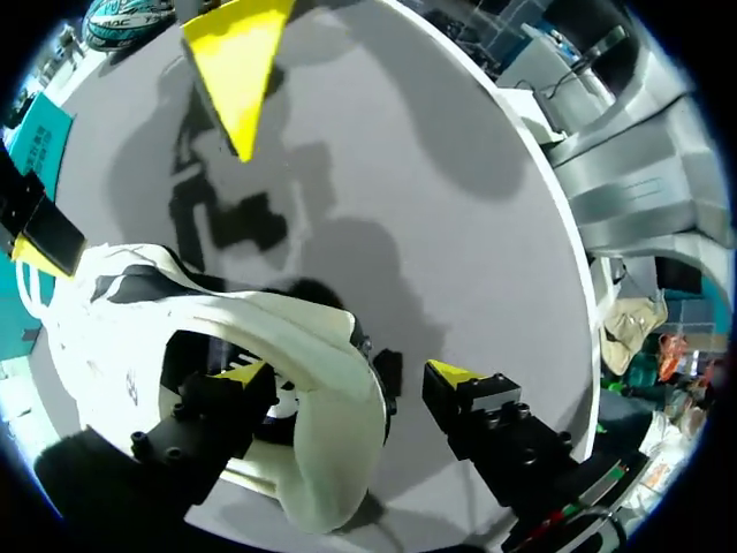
What's the depth of the white shoe at <312, 347> in this frame, in centimetres?
Answer: From the lens, the white shoe at <312, 347> is about 7.6cm away.
How much distance lies between the white shoe at <312, 347> and the point at <242, 240>, point to point, in centimetres?
Answer: The distance of the white shoe at <312, 347> from the point at <242, 240> is about 11.9cm.
Which is the more distant of the point at <422, 338> and the point at <276, 358>?
Answer: Between the point at <422, 338> and the point at <276, 358>, the greater distance from the camera belongs to the point at <422, 338>.
Say how far the point at <267, 216> is from the point at <483, 249>. Give it in centimetres.
Answer: Going straight from the point at <267, 216> to the point at <483, 249> covers 17.2cm.
